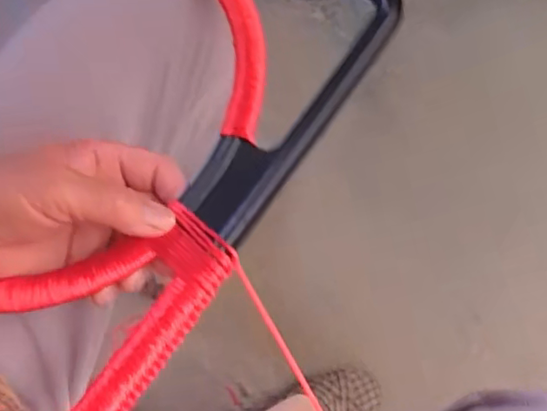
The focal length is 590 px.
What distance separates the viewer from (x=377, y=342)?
93.4 centimetres

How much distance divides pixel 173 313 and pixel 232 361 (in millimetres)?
552

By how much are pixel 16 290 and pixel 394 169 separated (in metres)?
0.669

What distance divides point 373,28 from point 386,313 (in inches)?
26.11

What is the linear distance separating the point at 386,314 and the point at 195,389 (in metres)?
0.314

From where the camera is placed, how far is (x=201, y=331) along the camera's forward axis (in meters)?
0.852

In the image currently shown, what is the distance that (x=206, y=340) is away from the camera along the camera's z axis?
847mm

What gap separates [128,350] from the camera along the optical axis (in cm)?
29.3

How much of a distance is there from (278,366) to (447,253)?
301 millimetres

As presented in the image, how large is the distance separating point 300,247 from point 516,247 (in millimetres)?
314

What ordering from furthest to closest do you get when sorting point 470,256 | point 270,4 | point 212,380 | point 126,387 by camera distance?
point 270,4
point 470,256
point 212,380
point 126,387

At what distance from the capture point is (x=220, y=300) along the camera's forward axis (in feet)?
2.837

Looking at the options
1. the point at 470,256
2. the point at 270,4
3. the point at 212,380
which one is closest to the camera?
the point at 212,380

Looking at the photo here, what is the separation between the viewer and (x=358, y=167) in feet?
2.944

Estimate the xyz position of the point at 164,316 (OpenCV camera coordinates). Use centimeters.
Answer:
(-5.4, 5.4, 29.6)

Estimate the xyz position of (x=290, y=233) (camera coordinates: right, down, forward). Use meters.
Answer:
(0.026, 0.042, 0.934)

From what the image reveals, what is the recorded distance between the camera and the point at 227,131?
330mm

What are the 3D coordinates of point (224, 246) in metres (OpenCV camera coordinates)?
(-0.025, 0.020, 0.302)

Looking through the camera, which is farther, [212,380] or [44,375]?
[212,380]

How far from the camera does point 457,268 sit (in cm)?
89.7

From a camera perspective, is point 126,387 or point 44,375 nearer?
point 126,387

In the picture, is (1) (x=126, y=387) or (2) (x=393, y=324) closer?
(1) (x=126, y=387)

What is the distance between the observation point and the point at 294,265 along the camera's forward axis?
94.5cm
